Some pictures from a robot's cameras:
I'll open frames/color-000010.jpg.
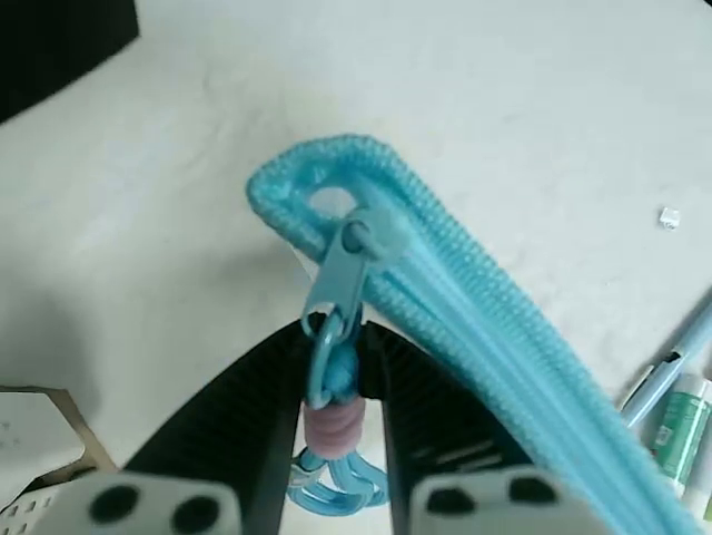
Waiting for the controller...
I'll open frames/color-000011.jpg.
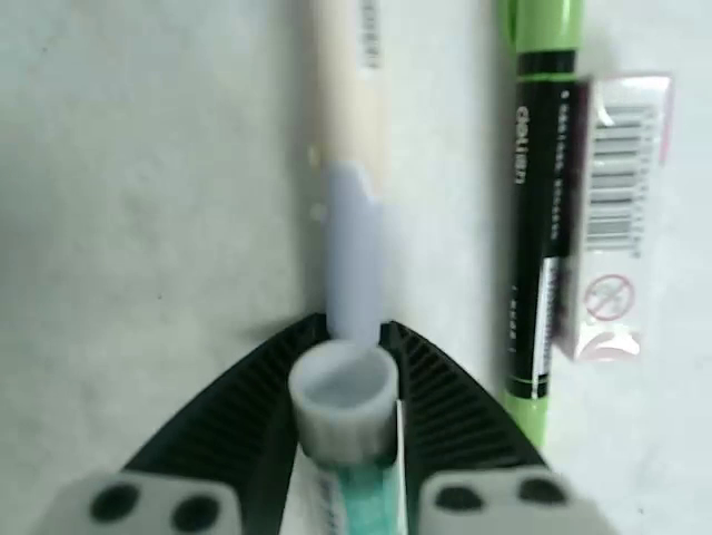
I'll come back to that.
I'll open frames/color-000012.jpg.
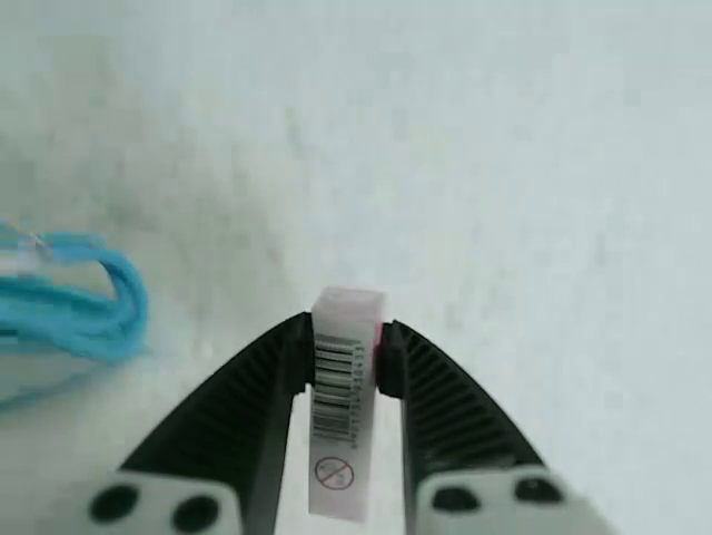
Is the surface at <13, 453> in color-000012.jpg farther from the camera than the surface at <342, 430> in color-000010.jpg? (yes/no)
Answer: Yes.
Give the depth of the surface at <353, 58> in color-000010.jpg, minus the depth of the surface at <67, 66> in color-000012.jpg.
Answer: 7.9 cm.
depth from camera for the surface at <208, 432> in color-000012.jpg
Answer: Approx. 9.2 cm.
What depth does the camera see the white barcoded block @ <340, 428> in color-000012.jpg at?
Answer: Approx. 13.4 cm.
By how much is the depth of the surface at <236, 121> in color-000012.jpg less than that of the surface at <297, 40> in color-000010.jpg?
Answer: 7.6 cm.
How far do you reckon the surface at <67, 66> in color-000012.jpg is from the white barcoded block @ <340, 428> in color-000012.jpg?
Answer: Approx. 19.9 cm.
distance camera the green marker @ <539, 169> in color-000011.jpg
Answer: Approx. 12.0 cm.
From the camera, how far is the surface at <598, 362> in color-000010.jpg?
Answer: Approx. 28.2 cm.
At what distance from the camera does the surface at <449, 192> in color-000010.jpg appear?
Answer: Approx. 29.0 cm.
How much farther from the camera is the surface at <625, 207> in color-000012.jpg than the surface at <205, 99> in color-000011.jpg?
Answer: 10.9 cm.
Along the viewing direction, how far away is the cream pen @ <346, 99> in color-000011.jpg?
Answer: Approx. 11.3 cm.
